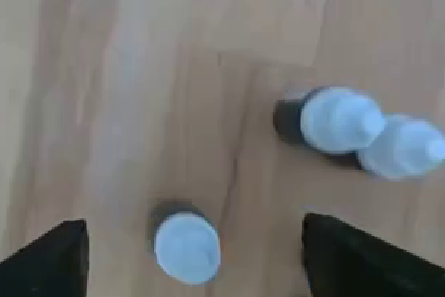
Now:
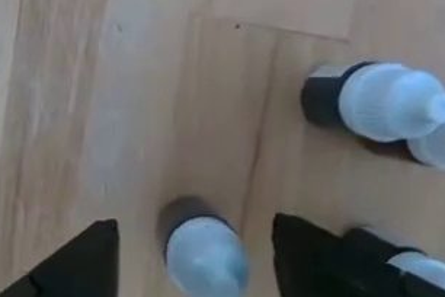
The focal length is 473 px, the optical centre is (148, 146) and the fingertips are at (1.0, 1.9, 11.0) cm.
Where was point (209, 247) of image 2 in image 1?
[191, 239]
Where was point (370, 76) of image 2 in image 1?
[323, 98]
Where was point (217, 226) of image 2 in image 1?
[197, 220]
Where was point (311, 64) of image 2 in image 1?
[281, 89]
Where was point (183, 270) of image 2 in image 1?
[169, 256]
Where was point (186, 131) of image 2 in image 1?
[175, 144]
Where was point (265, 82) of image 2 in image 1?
[242, 102]
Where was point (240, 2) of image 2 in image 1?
[222, 38]
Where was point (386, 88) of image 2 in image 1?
[333, 107]
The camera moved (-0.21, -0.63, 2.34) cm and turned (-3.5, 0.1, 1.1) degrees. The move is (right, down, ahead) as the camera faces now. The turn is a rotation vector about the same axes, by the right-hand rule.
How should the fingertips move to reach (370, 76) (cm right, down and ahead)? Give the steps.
Match in image 1: (323, 98)
Lens distortion: small
Corrected for the turn = (323, 98) rotated by (3.5, -0.1, -1.1) degrees = (322, 65)
Shift in x = 322 - 370 = -48 px
Pixels from centre = 322 - 148 = 174 px
Depth = (focal length * move right - pixels from centre * move ahead) / shift = (473 * (-0.21) - 174 * 2.34) / (-48) = (-99.33 - 407.16) / (-48) = -506.49 / (-48) = 10.6 cm
Right of the camera = (x - centre x) * depth / focal length = (370 - 148) * 10.6 / 473 = 5.0 cm
Down from the camera = (y - centre y) * depth / focal length = (76 - 146) * 10.6 / 473 = -1.6 cm
Offset = (right, down, depth) - fingertips = (5.0, -1.6, 10.6) - (1.0, 1.9, 11.0) = (4.0, -3.5, -0.4) cm
Between the fingers? no
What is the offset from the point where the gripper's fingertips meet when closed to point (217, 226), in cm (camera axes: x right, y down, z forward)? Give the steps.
Match in image 1: (197, 220)
Lens distortion: small
Corrected for the turn = (197, 220) rotated by (3.5, -0.1, -1.1) degrees = (197, 190)
Shift in y = 190 - 226 = -36 px
Pixels from centre = 190 - 146 = 44 px
Depth = (focal length * move down - pixels from centre * move ahead) / shift = (473 * (-0.63) - 44 * 2.34) / (-36) = (-297.99 - 102.96) / (-36) = -400.95 / (-36) = 11.1 cm
Right of the camera = (x - centre x) * depth / focal length = (217 - 148) * 11.1 / 473 = 1.6 cm
Down from the camera = (y - centre y) * depth / focal length = (226 - 146) * 11.1 / 473 = 1.9 cm
Offset = (right, down, depth) - fingertips = (1.6, 1.9, 11.1) - (1.0, 1.9, 11.0) = (0.6, 0.0, 0.1) cm
Between the fingers? yes
